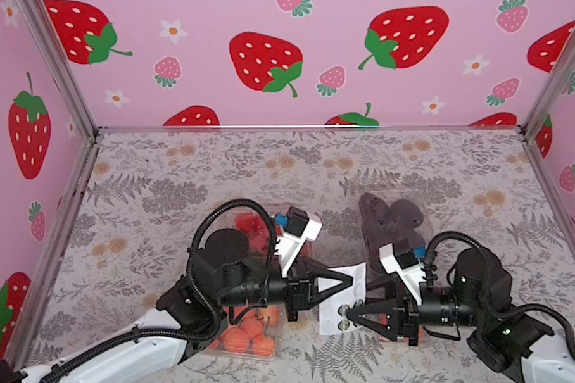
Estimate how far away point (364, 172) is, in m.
1.15
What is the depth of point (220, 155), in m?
1.19
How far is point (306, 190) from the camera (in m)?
1.11
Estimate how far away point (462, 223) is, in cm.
105.2
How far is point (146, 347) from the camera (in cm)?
53.5
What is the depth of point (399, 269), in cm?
64.8
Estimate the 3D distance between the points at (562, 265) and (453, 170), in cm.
31.5
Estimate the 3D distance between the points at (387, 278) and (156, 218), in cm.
57.7
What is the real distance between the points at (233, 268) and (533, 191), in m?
0.85
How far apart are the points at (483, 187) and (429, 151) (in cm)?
16.0
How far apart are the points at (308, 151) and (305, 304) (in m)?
0.59
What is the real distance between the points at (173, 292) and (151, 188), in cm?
53.1
